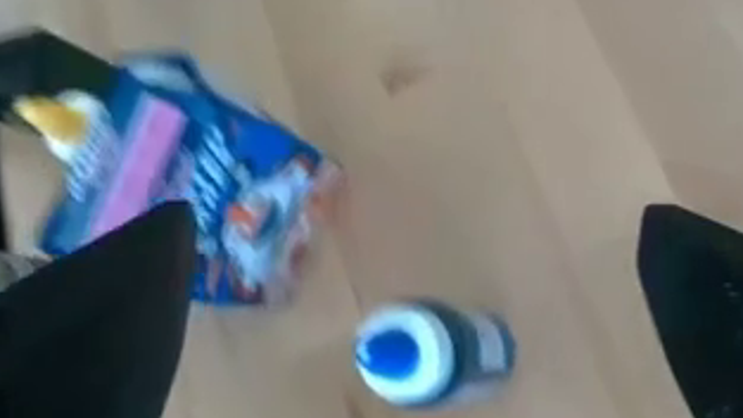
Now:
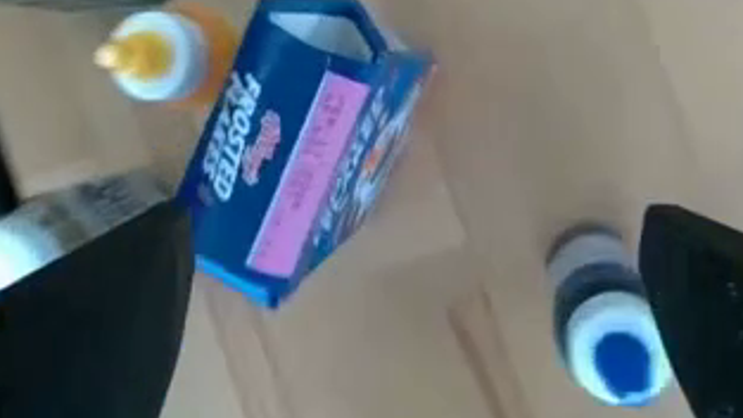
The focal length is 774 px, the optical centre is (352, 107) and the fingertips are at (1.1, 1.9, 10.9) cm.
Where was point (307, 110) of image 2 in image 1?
[137, 132]
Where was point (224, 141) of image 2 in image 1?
[82, 163]
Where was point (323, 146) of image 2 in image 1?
[144, 157]
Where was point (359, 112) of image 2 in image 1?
[184, 136]
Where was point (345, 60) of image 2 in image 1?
[170, 94]
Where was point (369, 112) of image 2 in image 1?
[205, 148]
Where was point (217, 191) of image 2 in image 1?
[75, 197]
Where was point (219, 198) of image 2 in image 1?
[78, 201]
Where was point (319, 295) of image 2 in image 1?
[235, 380]
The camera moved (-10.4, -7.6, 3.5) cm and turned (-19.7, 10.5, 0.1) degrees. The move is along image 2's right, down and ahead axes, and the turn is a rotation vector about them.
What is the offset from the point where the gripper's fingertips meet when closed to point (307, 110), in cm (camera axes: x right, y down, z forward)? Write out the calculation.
In image 1: (137, 132)
Lens distortion: small
Corrected for the turn = (137, 132) rotated by (19.7, -10.5, -0.1) degrees = (-44, -151)
Parallax in x = -44 - 307 = -351 px
Pixels from centre = -44 - 352 = -396 px
Depth = (focal length × move right - pixels from centre × move ahead) / parallax = (774 × (-10.4) - (-396) × 3.5) / (-351) = (-8049.6 - (-1386)) / (-351) = -6663.6 / (-351) = 19.0 cm
Right of the camera = (x - centre x) × depth / focal length = (307 - 352) × 19.0 / 774 = -1.1 cm
Down from the camera = (y - centre y) × depth / focal length = (110 - 107) × 19.0 / 774 = 0.1 cm
Offset = (right, down, depth) - fingertips = (-1.1, 0.1, 19.0) - (1.1, 1.9, 10.9) = (-2.2, -1.8, 8.1) cm
Between the fingers? no
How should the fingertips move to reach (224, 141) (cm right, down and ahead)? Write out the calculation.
In image 1: (82, 163)
Lens distortion: small
Corrected for the turn = (82, 163) rotated by (19.7, -10.5, -0.1) degrees = (-105, -116)
Parallax in x = -105 - 224 = -329 px
Pixels from centre = -105 - 352 = -457 px
Depth = (focal length × move right - pixels from centre × move ahead) / parallax = (774 × (-10.4) - (-457) × 3.5) / (-329) = (-8049.6 - (-1599.5)) / (-329) = -6450.1 / (-329) = 19.6 cm
Right of the camera = (x - centre x) × depth / focal length = (224 - 352) × 19.6 / 774 = -3.2 cm
Down from the camera = (y - centre y) × depth / focal length = (141 - 107) × 19.6 / 774 = 0.9 cm
Offset = (right, down, depth) - fingertips = (-3.2, 0.9, 19.6) - (1.1, 1.9, 10.9) = (-4.3, -1.0, 8.7) cm
Between the fingers? no
